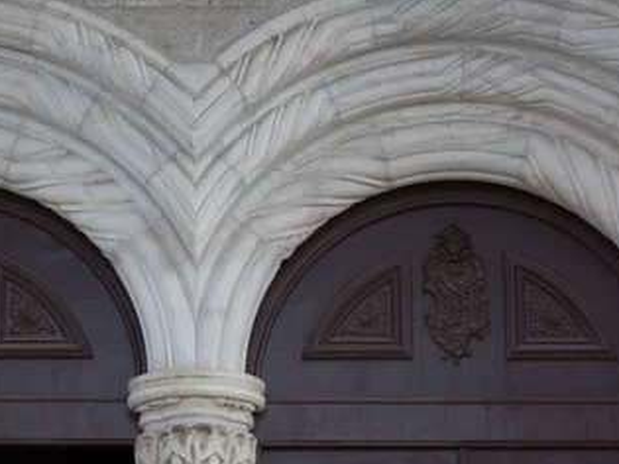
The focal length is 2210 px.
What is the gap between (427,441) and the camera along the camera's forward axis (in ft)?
22.8

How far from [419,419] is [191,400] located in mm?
748

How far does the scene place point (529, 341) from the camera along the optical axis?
7.04 m

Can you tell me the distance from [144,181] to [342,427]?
0.99 meters

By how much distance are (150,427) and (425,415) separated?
873 mm

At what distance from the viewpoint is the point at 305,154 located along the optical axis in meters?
7.03

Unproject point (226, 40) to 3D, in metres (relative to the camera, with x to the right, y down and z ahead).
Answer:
(-0.26, -0.60, 6.95)

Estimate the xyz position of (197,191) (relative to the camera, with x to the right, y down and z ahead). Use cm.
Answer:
(-35, -13, 688)

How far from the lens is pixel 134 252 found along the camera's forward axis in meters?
6.94

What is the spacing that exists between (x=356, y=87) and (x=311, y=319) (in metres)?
0.75

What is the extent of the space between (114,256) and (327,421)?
85 centimetres

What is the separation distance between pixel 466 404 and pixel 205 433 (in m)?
0.86

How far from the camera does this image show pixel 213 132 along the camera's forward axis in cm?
691

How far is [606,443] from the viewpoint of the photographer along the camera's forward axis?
6947 mm

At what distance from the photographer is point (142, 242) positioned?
694cm

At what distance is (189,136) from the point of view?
688 cm

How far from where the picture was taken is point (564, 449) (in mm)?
6960

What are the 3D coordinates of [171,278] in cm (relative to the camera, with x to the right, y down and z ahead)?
(-43, 14, 688)
